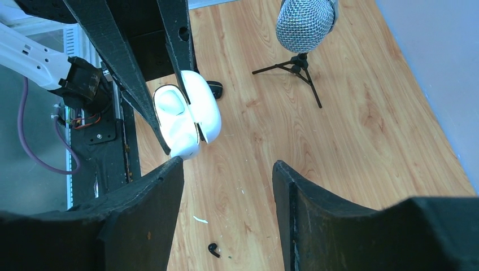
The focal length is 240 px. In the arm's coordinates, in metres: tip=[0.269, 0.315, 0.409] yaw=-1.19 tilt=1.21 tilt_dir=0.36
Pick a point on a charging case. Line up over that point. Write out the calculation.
Charging case: pixel (187, 121)
Going straight down, the gripper lands at: (229, 203)
Gap right in the picture ~ -0.026 m
Gap up in the picture ~ 0.030 m
Picture right, in the arm's axes = (cos(yaw), sin(yaw)) = (cos(-1.19), sin(-1.19)) = (0.372, -0.928)
Picture up, in the arm's axes = (-sin(yaw), cos(yaw)) = (0.928, 0.372)
Move = gap right * picture right + gap up * picture up = -0.026 * (0.372, -0.928) + 0.030 * (0.928, 0.372) = (0.018, 0.035) m
New position = tip + move = (0.269, 0.315) + (0.018, 0.035) = (0.287, 0.350) m
Distance to move = sqrt(0.018**2 + 0.035**2) = 0.039 m
Lined up to begin with (within 0.02 m)? 0.039 >= 0.02, so no
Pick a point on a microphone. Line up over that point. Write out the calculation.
Microphone: pixel (308, 16)
Going straight down, the gripper lands at: (229, 203)
Gap right in the picture ~ 0.062 m
Gap up in the picture ~ 0.115 m
Picture right, in the arm's axes = (cos(yaw), sin(yaw)) = (cos(-1.19), sin(-1.19)) = (0.372, -0.928)
Picture up, in the arm's axes = (-sin(yaw), cos(yaw)) = (0.928, 0.372)
Move = gap right * picture right + gap up * picture up = 0.062 * (0.372, -0.928) + 0.115 * (0.928, 0.372) = (0.130, -0.015) m
New position = tip + move = (0.269, 0.315) + (0.130, -0.015) = (0.399, 0.300) m
Distance to move = sqrt(0.130**2 + (-0.015)**2) = 0.131 m
Lined up to begin with (within 0.02 m)? 0.131 >= 0.02, so no
